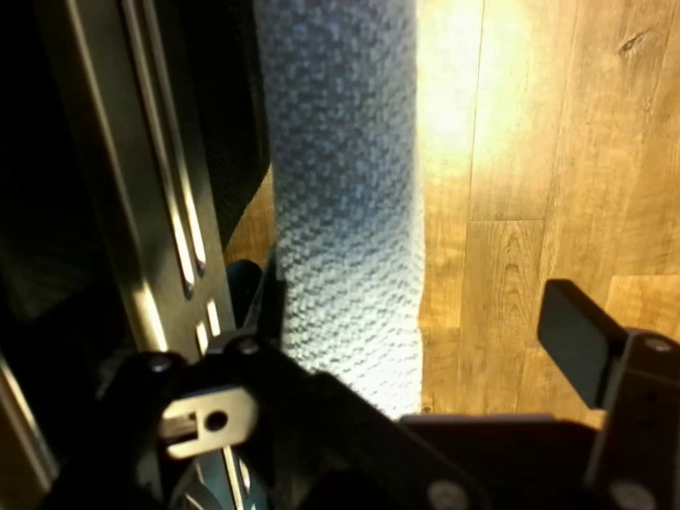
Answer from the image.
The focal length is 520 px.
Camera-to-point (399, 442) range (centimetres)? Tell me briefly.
Roughly 8.2 cm from the viewpoint.

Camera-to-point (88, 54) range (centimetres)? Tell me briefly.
Roughly 11.1 cm from the viewpoint.

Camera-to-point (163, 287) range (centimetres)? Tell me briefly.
Roughly 14.8 cm from the viewpoint.

